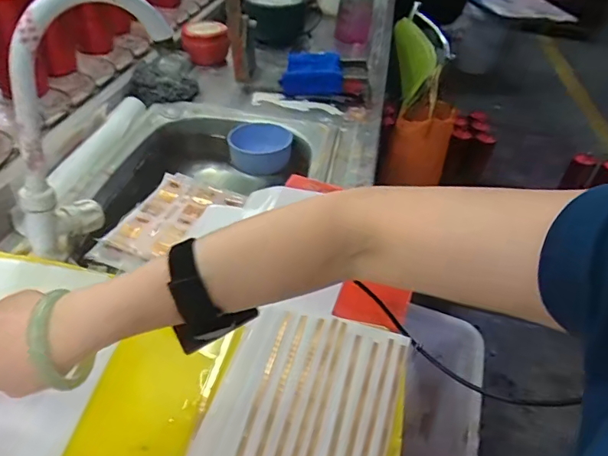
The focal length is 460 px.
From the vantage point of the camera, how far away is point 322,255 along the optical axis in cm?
33.5

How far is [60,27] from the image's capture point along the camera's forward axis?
0.868 meters

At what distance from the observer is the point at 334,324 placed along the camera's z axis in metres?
0.498

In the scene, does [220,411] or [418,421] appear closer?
[220,411]

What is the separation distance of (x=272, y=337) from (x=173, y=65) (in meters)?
0.676

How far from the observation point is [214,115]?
2.891 ft

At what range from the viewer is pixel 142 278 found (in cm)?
33.0

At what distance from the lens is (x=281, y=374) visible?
17.75 inches

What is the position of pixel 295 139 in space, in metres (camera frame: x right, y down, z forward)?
(-0.015, -0.155, 0.816)

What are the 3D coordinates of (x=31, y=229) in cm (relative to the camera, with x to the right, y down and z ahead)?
(-30.5, 0.1, 52.1)

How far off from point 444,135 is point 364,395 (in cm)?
83.4

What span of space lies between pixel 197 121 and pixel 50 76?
28.3cm

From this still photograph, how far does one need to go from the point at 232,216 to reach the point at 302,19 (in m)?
0.797

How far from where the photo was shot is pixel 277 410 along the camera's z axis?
0.426m

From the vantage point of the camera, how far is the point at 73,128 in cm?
73.2

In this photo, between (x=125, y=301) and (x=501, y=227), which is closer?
(x=501, y=227)

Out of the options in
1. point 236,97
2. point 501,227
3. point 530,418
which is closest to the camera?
point 501,227

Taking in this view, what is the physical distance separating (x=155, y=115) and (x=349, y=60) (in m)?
0.458

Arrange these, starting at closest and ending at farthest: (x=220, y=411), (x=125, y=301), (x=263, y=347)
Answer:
(x=125, y=301)
(x=220, y=411)
(x=263, y=347)

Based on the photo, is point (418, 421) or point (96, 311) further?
point (418, 421)

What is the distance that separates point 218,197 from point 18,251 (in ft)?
0.947

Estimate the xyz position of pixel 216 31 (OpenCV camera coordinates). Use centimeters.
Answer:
(-20.0, -44.8, 105.8)

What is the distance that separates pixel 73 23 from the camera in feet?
3.092
